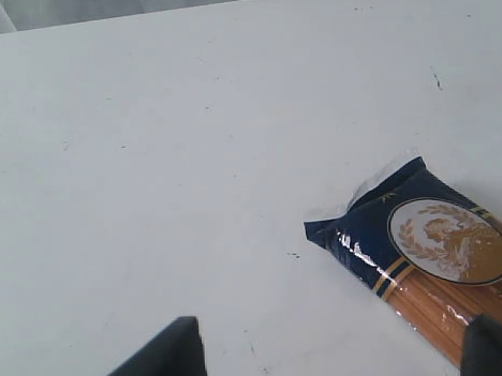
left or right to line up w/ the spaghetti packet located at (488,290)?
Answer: Right.
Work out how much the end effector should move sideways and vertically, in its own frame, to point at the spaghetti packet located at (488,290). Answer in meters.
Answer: 0.077 m right, 0.053 m down.
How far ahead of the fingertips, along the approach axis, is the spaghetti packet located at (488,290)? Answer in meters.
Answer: 0.125 m.
